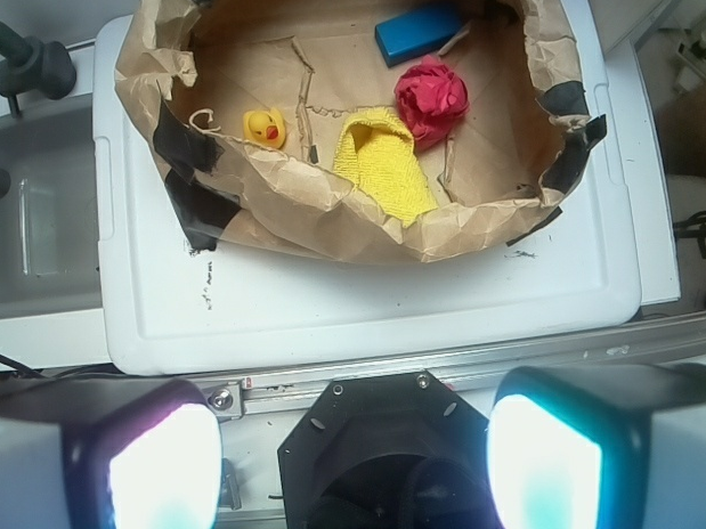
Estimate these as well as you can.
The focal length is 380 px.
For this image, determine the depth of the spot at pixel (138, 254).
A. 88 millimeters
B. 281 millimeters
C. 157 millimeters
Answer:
B
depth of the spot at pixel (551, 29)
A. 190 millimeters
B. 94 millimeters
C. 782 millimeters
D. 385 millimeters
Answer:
A
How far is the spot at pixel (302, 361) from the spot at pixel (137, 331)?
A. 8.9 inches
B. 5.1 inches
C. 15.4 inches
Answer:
B
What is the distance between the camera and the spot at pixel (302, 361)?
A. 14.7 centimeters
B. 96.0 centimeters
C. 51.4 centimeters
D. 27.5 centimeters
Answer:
D
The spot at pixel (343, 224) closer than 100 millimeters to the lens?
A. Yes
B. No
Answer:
B
